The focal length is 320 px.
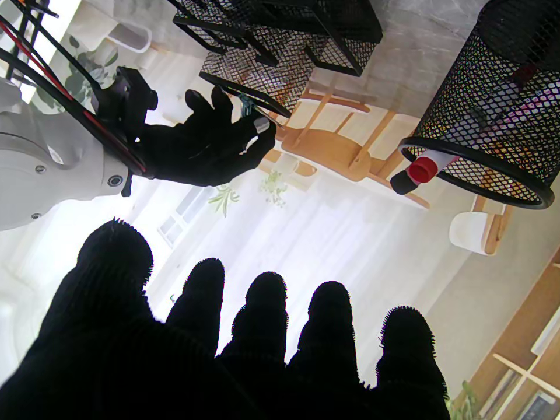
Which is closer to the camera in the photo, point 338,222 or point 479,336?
point 479,336

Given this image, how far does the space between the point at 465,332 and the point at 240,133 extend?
32.5 centimetres

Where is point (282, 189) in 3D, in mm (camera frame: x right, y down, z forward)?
(3, -34, 529)

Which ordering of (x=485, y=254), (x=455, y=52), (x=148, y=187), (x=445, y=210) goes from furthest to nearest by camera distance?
(x=148, y=187) > (x=445, y=210) > (x=485, y=254) > (x=455, y=52)

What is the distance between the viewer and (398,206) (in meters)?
0.437

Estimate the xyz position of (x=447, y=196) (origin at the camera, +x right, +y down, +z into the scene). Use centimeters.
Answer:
(20.7, -1.6, 41.7)

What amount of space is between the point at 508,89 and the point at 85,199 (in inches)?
12.11

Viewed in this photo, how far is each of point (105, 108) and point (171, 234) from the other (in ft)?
1.337

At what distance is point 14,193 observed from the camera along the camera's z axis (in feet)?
0.685

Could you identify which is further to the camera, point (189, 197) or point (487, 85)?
point (189, 197)

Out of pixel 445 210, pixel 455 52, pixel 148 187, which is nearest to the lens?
pixel 455 52

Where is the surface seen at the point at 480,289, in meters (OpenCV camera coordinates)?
(0.217, 0.086, 0.366)

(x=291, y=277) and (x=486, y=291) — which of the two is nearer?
(x=486, y=291)

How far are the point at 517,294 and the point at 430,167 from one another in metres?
0.255

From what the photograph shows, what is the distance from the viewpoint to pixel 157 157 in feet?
0.998

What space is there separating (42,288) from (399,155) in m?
0.907

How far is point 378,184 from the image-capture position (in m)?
0.459

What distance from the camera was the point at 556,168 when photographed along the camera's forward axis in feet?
0.607

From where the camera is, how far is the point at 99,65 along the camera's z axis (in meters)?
0.968

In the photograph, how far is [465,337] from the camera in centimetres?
35.5

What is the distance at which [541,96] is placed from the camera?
0.186 meters

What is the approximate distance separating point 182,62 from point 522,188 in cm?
82.9

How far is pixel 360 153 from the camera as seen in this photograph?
19.29 inches
